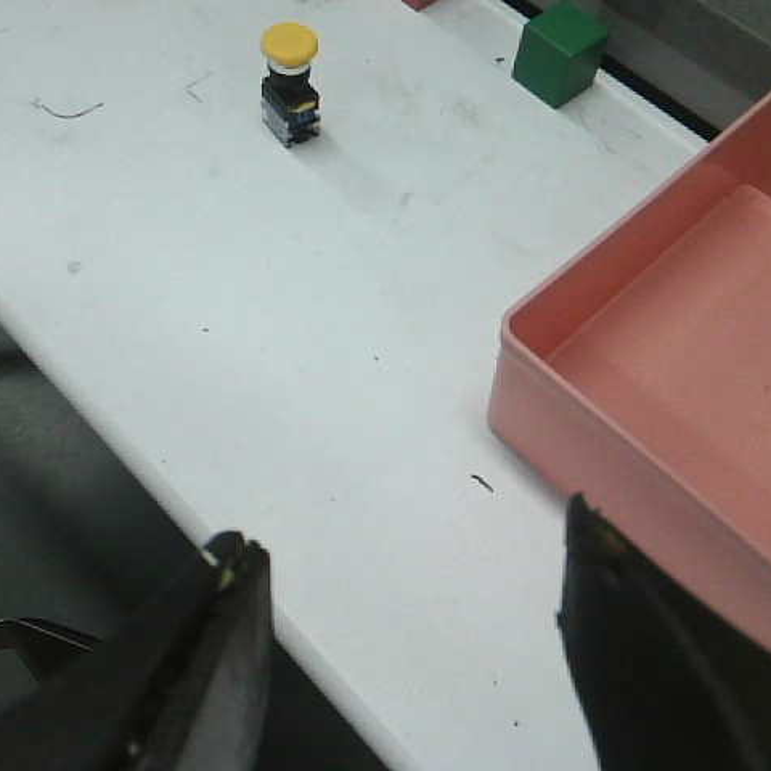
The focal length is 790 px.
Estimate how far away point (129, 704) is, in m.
0.071
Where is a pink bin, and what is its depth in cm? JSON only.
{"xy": [707, 376], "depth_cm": 50.2}
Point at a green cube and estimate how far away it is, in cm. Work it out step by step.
Position in the image: (564, 40)
Edge pixels: (524, 29), (593, 76)
Size in pixels = √((593 - 524)² + (76 - 29)²) = 83 px
Physical size ≈ 6.6 cm
Depth = focal length × physical size / size in pixels = 790 × 6.6 / 83 = 62.8 cm
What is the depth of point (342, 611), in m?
0.413
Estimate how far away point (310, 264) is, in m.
0.524
